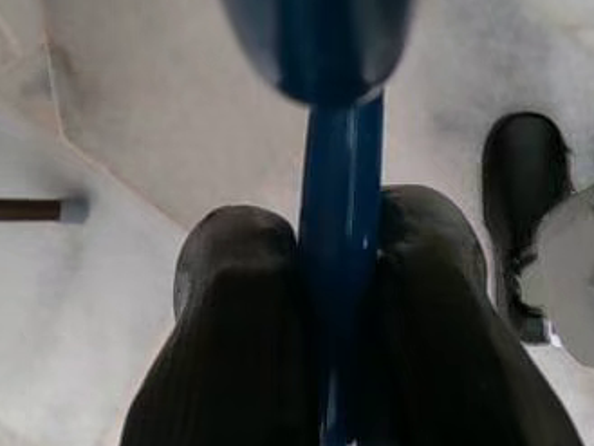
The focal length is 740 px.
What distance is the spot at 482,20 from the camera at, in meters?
Approx. 0.601 meters

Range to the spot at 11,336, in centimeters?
Approx. 72.5 centimeters

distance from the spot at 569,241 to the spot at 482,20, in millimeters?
Approx. 318 millimeters

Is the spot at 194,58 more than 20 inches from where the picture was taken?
Yes

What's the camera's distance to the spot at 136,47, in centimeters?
Approx. 64.3 centimeters

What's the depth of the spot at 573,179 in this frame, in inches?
Approx. 24.3 inches

